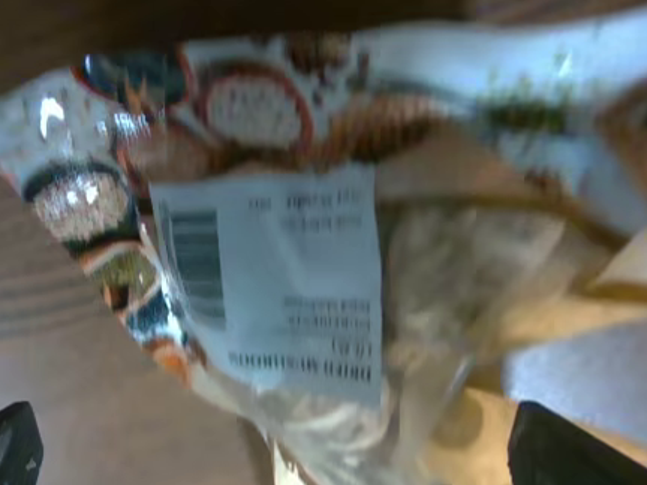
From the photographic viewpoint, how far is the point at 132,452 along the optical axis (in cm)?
14.6

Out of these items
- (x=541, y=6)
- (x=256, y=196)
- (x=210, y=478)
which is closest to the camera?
(x=256, y=196)

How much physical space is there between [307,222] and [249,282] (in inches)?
0.64

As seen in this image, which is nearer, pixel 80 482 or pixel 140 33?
pixel 140 33

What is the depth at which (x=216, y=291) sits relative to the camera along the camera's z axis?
0.307ft

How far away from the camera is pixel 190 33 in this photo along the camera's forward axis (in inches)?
4.00

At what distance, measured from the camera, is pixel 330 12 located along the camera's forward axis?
10.5 centimetres

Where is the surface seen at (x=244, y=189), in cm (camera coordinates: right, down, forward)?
(-1.5, -1.0, 8.9)

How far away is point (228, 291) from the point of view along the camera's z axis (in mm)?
93

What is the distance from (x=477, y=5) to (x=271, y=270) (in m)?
0.074

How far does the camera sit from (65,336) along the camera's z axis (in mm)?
125

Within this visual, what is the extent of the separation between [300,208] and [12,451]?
2.63 inches

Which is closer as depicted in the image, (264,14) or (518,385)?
(264,14)

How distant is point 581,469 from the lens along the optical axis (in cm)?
7.6

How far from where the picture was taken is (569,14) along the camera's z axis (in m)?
0.114

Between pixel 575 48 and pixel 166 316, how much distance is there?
11.4 cm

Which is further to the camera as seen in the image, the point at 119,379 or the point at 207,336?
the point at 119,379

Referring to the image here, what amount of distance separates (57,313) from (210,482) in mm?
77

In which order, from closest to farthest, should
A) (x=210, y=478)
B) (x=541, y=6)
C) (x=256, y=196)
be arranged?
1. (x=256, y=196)
2. (x=541, y=6)
3. (x=210, y=478)

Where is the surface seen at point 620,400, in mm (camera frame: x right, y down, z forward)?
(99, 53, 170)

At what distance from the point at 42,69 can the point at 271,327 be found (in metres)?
0.074

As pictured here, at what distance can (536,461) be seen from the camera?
0.088 metres

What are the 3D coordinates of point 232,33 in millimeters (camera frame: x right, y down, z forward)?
(-19, -45, 103)
